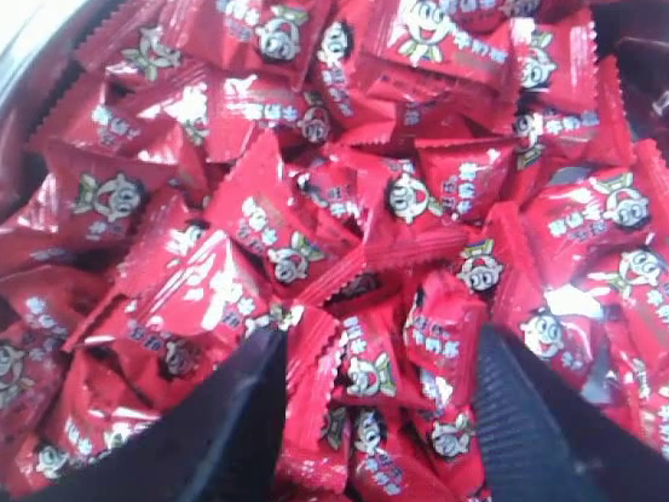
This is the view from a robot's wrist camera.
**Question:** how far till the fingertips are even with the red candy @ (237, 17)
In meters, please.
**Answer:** Close to 0.060 m.

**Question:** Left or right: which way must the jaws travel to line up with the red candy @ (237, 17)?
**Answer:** Hmm, left.

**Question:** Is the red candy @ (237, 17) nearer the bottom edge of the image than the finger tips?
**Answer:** No.

